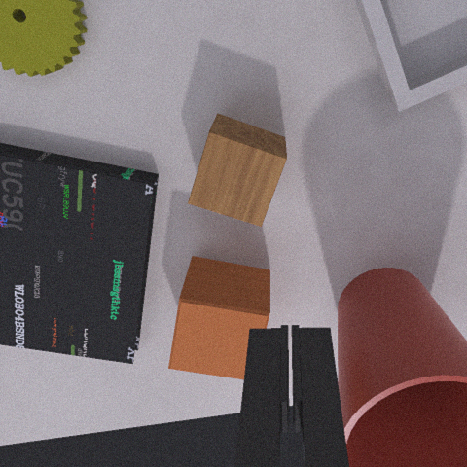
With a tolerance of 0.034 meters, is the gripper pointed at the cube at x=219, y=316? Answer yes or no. No.
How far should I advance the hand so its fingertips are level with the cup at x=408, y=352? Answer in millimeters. About 50 millimeters.
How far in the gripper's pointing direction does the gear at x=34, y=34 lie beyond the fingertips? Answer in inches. About 4.7 inches.
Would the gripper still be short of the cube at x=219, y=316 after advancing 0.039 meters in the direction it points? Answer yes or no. Yes.
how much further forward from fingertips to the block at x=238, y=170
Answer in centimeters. About 9.7 centimeters.
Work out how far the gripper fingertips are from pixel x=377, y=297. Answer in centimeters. About 12.4 centimeters.
